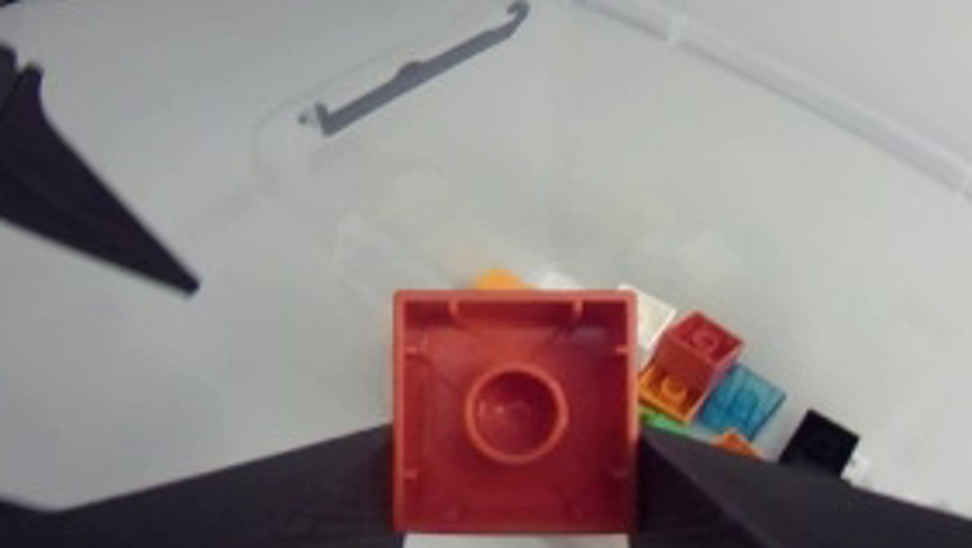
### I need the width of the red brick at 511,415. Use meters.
In reality, the red brick at 511,415 is 0.03 meters wide.

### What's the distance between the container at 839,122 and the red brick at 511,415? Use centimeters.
The segment joining the container at 839,122 and the red brick at 511,415 has a length of 24 centimeters.

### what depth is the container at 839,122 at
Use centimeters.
The container at 839,122 is at a depth of 30 centimeters.

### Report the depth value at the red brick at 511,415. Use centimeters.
The red brick at 511,415 has a depth from the camera of 10 centimeters.

